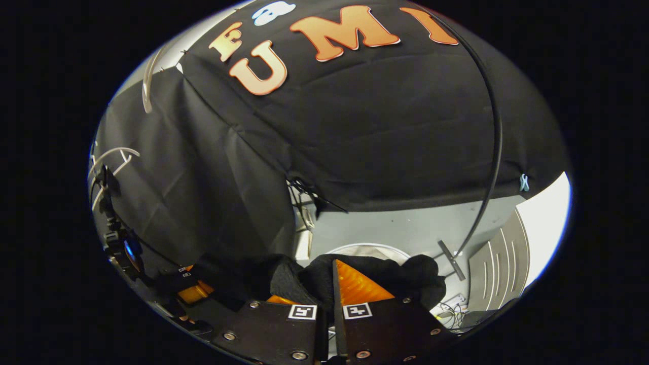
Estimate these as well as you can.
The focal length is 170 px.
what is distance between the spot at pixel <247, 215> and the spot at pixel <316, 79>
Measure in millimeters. The distance is about 1036 millimeters.
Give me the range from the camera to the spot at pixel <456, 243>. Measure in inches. It's 30.8 inches away.
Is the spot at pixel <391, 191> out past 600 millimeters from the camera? yes
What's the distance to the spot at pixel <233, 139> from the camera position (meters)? 0.872 meters, roughly.
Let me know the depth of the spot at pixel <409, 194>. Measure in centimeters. 100.1 centimeters.
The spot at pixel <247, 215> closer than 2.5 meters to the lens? yes
